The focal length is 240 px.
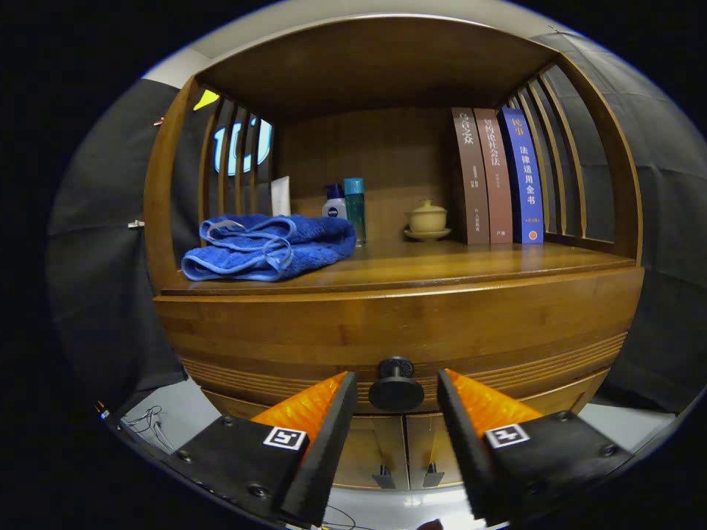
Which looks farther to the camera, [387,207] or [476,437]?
[387,207]

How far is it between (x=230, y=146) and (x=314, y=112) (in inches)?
9.39

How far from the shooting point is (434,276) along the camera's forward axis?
0.174 m

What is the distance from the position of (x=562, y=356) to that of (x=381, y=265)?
0.673 feet

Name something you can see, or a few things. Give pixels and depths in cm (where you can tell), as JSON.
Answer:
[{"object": "saucer", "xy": [427, 237], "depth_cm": 39.9}, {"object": "taller teal bottle", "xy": [355, 207], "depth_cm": 42.9}, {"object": "white tube", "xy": [280, 196], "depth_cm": 44.9}, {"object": "wooden drawer", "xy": [399, 331], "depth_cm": 16.2}, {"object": "dark round drawer knob", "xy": [396, 386]}]

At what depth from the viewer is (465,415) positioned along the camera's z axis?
7.5cm

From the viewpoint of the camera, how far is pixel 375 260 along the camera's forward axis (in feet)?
0.873

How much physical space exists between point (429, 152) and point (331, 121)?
25.0 cm

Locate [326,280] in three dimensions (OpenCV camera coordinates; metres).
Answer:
(-0.023, 0.014, 0.200)

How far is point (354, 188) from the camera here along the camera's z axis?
412 millimetres

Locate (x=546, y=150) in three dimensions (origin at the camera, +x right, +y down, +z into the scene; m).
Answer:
(0.306, -0.231, 0.262)

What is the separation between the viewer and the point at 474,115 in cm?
28.0

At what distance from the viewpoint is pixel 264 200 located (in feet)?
1.528

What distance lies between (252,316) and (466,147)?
367 millimetres

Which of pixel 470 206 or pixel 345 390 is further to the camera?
pixel 470 206

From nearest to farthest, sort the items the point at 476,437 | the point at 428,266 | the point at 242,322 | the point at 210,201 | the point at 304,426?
1. the point at 476,437
2. the point at 304,426
3. the point at 242,322
4. the point at 428,266
5. the point at 210,201

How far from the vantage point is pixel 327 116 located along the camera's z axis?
476 mm

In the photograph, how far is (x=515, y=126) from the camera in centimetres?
25.2
